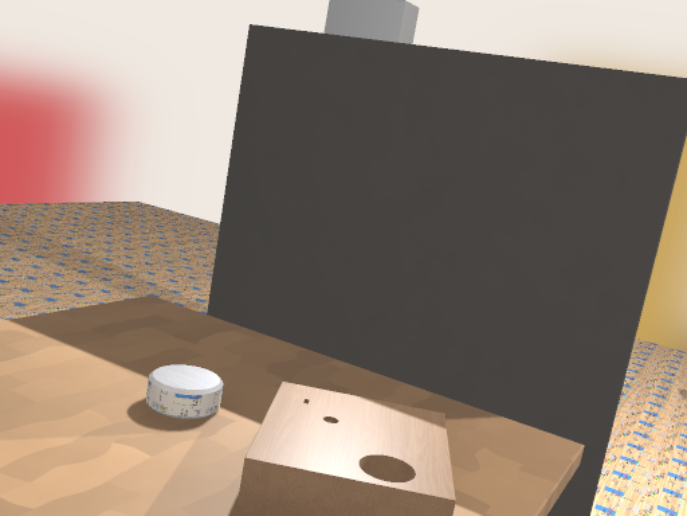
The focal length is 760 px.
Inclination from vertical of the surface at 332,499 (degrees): 0 degrees
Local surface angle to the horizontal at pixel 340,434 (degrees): 0 degrees
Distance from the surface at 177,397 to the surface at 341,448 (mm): 216 millimeters
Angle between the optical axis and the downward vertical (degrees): 80 degrees
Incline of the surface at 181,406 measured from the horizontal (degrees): 90 degrees
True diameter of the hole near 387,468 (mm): 53 millimeters
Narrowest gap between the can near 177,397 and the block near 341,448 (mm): 67 millimeters
